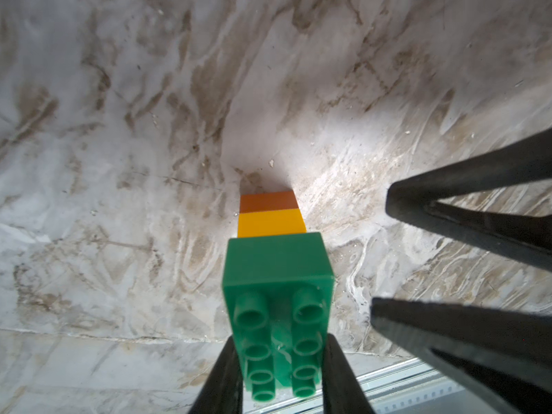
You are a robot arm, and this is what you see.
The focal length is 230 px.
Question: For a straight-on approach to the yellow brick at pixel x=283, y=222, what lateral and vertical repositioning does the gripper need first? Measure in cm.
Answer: right 0.0, up 3.5

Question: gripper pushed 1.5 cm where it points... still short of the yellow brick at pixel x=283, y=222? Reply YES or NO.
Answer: YES

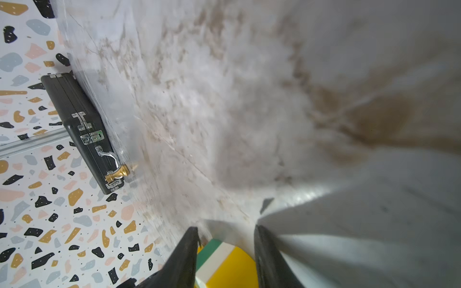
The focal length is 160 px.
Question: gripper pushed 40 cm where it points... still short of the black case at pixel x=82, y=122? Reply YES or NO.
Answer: NO

